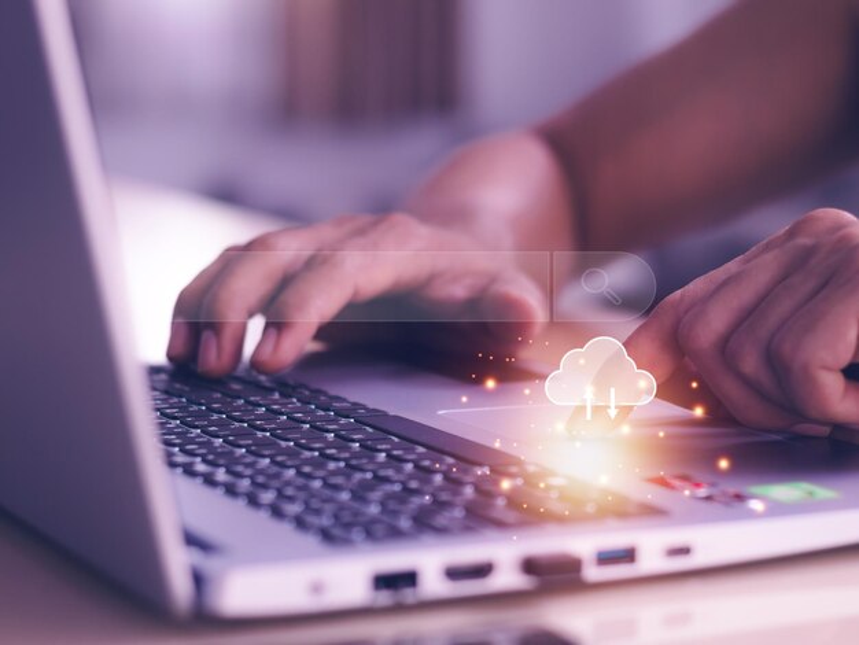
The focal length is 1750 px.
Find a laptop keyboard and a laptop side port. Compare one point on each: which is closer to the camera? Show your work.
Laptop keyboard: at (356, 465), depth: about 59.4 cm
Laptop side port: at (553, 567), depth: about 52.7 cm
Compare the depths: 52.7 < 59.4
Answer: laptop side port
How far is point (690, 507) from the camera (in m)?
0.566
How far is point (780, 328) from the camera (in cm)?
65.2
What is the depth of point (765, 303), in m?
0.661
